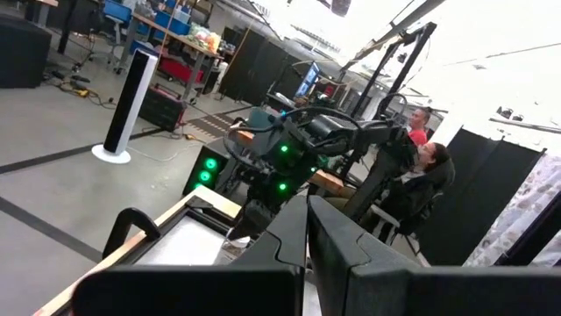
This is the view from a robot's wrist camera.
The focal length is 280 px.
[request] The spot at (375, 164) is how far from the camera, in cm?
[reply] 66.8cm
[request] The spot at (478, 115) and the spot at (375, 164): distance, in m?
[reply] 4.740m
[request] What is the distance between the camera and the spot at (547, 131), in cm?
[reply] 363.4cm
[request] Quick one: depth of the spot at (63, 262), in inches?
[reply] 54.6in
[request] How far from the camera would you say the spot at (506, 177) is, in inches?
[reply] 109.1in
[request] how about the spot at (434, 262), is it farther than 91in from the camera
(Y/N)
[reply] Y
